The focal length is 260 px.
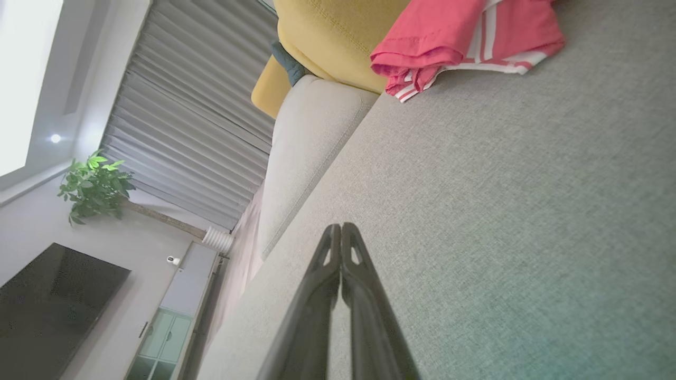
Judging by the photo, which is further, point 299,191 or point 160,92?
point 160,92

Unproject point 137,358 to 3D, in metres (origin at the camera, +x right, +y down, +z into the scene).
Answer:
(-1.534, 1.125, 1.916)

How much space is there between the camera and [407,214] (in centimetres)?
20.7

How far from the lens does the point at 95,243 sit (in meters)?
2.645

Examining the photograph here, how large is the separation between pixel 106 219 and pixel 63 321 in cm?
134.5

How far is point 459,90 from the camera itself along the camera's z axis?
22.4cm

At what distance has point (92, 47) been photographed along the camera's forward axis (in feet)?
8.916

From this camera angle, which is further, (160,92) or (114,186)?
(160,92)

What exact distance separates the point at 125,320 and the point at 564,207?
3.124 meters

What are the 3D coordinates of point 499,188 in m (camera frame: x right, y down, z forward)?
(0.097, -0.013, 0.155)

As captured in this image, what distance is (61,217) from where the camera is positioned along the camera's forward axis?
2620mm

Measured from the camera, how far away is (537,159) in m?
0.144

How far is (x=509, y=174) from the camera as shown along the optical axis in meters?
0.153

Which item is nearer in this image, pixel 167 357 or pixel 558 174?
pixel 558 174

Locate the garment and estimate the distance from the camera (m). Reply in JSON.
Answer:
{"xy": [465, 36], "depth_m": 0.171}

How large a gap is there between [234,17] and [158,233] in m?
2.821

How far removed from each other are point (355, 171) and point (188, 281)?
2.938 m

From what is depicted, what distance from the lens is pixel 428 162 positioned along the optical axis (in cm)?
21.4
